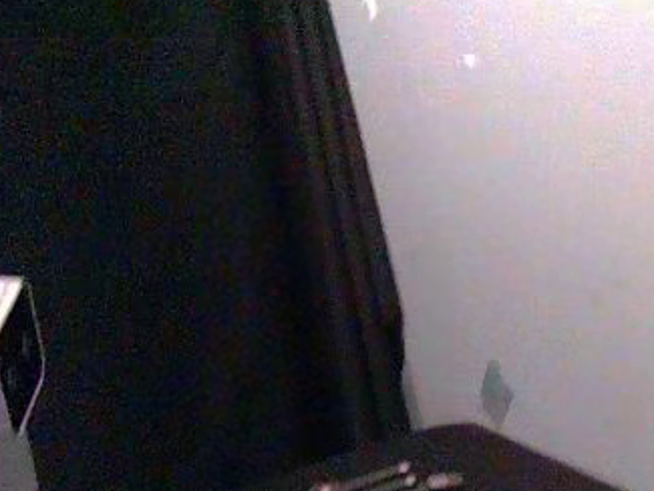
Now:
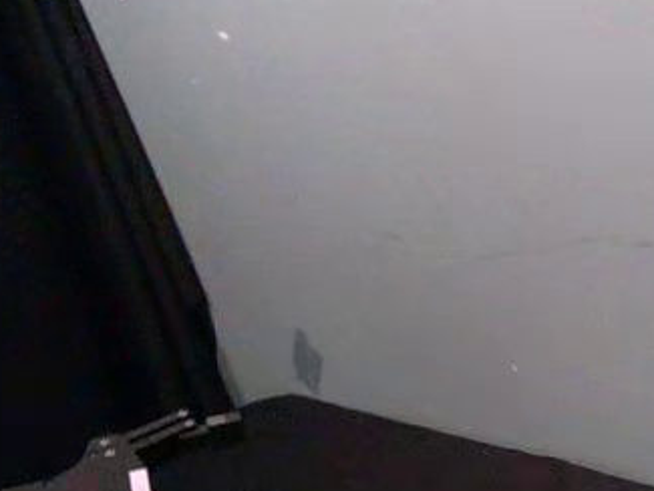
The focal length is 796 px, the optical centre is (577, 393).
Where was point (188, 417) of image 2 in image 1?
[409, 473]
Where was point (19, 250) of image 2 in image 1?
[239, 246]
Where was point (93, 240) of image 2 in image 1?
[307, 244]
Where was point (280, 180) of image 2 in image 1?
[502, 208]
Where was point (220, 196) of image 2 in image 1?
[435, 215]
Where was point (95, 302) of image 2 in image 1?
[298, 303]
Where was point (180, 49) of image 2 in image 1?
[421, 67]
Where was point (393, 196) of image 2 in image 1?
[626, 242]
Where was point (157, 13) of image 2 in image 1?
[405, 30]
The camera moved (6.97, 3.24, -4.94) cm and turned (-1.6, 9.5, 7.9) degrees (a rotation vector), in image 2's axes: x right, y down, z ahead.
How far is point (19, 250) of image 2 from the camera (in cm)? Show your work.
Same point in image 1: (239, 246)
Lens distortion: too large to triangulate
Estimated depth ≈ 88.9 cm
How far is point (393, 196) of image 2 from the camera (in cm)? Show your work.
Same point in image 1: (626, 242)
Lens distortion: small
Without the rotation = (626, 242) rotated by (1.6, -9.5, -7.9) degrees = (471, 222)
Disparity in x = 471 - 393 = 78 px
Pixels from centre = 471 - 577 = -106 px
Depth = (focal length · move right - pixels from centre · move ahead) / disparity = (796 · 6.97 - (-106) · (-4.94)) / 78 = (5548.12 - 523.64) / 78 = 5024.48 / 78 = 64.4 cm
